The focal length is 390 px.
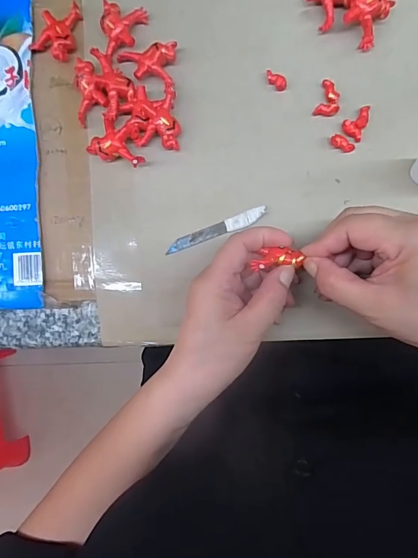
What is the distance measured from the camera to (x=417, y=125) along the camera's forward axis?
28.8 centimetres

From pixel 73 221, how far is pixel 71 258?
3.0cm

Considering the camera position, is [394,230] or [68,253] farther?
[68,253]

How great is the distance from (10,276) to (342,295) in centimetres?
25.5

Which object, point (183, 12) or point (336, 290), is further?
point (183, 12)

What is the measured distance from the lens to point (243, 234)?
256 mm

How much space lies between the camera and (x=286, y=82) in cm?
30.0

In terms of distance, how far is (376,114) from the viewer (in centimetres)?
29.2

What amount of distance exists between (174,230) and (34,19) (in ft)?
0.67

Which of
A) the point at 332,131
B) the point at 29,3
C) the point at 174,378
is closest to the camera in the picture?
the point at 174,378

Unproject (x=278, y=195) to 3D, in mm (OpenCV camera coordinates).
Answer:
(54, -64, 299)

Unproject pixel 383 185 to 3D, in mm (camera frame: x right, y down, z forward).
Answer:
(132, -71, 291)

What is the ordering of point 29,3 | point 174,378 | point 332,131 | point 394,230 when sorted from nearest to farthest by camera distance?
point 394,230 < point 174,378 < point 332,131 < point 29,3

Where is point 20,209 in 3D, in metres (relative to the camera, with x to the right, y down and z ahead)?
(-0.152, -0.056, 0.320)

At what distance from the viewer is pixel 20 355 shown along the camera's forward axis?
43.59 inches

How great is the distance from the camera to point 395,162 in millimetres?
288

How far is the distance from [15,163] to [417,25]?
0.33 m

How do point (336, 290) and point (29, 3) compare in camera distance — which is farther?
point (29, 3)

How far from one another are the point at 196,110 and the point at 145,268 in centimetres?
13.1

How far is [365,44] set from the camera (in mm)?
293

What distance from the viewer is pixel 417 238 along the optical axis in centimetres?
20.9

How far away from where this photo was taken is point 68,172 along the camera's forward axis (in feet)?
1.05

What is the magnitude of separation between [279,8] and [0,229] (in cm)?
28.0
